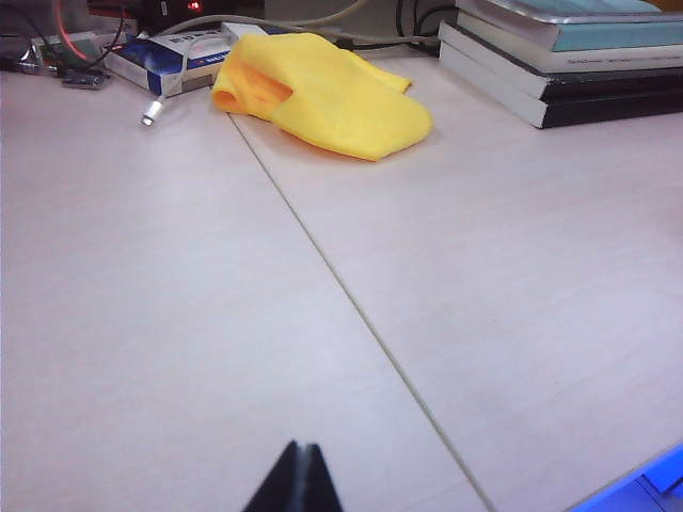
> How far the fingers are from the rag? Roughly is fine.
16 inches
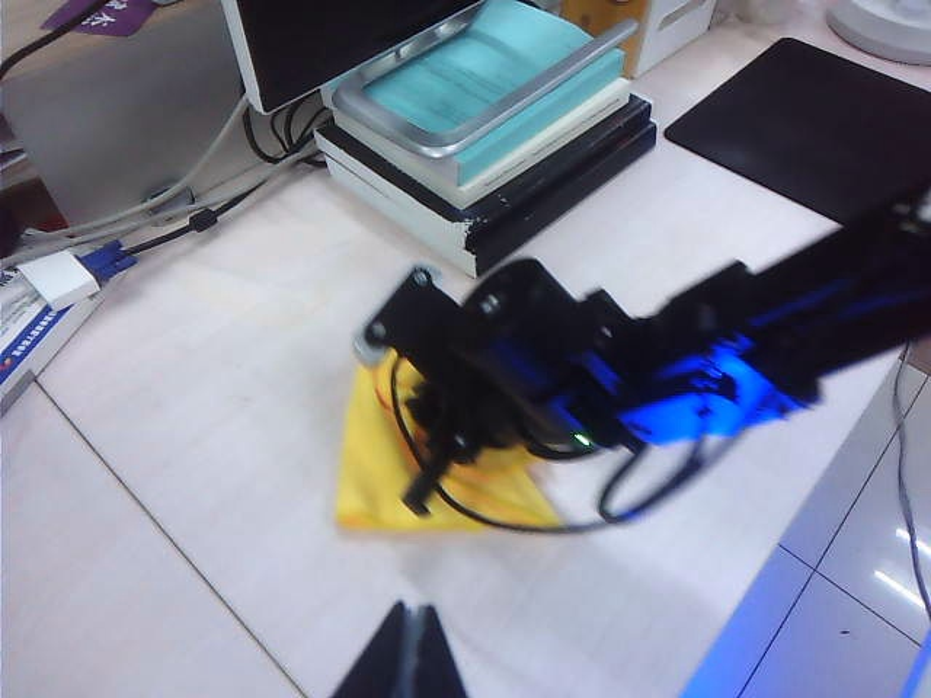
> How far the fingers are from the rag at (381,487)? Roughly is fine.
15 inches
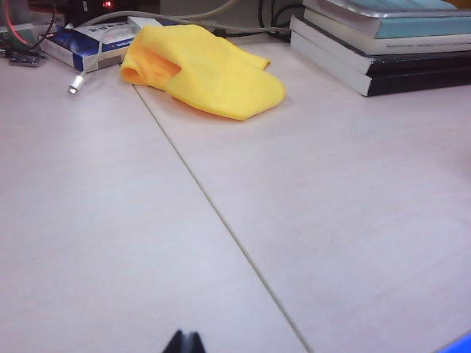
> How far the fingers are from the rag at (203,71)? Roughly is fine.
16 inches
